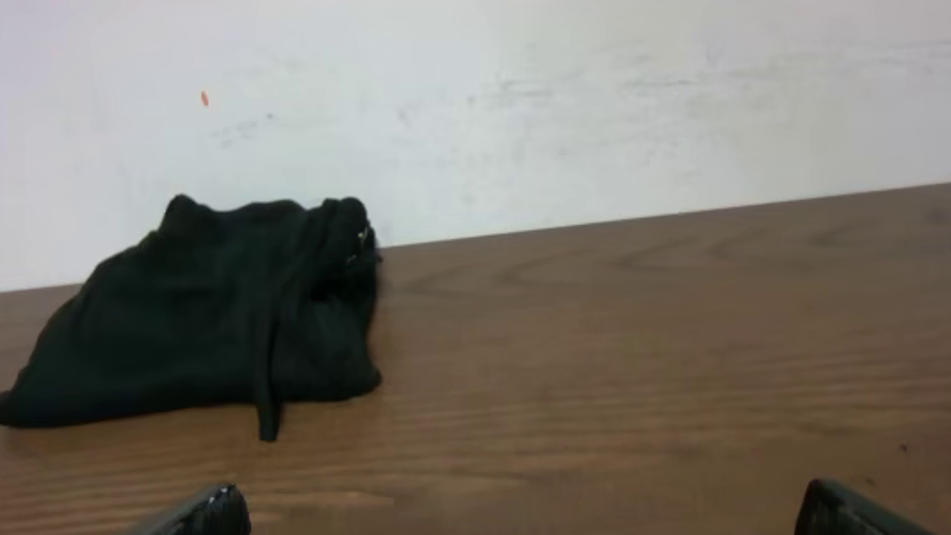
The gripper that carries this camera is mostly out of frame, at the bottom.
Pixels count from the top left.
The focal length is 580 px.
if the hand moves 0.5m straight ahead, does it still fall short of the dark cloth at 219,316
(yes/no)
no

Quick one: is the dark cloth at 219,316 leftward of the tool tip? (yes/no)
yes

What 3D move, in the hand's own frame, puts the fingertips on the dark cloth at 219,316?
left: 0.207m, down: 0.114m and forward: 0.292m

